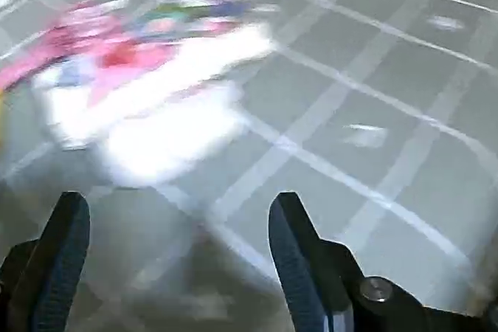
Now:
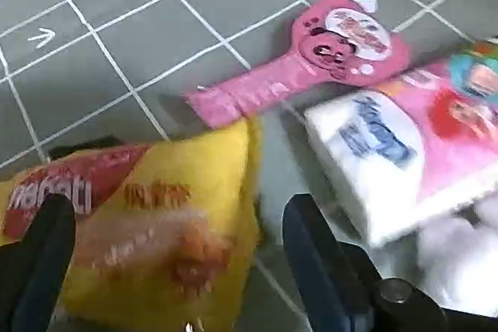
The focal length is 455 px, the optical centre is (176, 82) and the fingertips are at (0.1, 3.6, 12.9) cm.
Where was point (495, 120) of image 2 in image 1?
[151, 49]
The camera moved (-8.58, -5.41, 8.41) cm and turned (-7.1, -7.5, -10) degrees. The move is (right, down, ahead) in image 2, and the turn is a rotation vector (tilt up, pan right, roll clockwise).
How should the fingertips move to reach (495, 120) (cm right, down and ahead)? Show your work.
In image 1: (151, 49)
Lens distortion: too large to triangulate
Depth by eye: about 12.6 cm
Right of the camera: about 10.8 cm
Down from the camera: about 1.3 cm
Offset = (right, down, depth) - fingertips = (10.8, 1.3, 12.6) - (0.1, 3.6, 12.9) = (10.7, -2.3, -0.3) cm
Is that point where the fingertips would close? no
